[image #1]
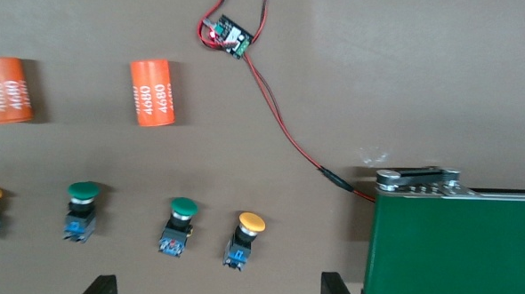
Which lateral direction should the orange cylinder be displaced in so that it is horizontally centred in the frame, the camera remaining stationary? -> right
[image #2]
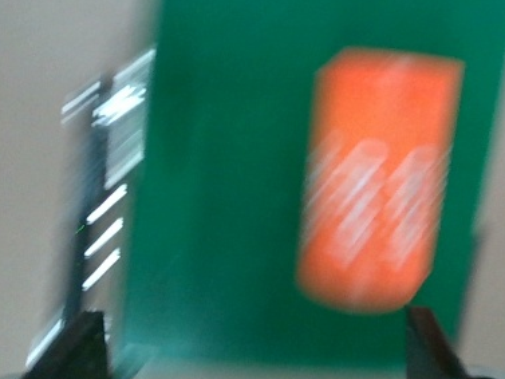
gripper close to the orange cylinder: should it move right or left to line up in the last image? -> right
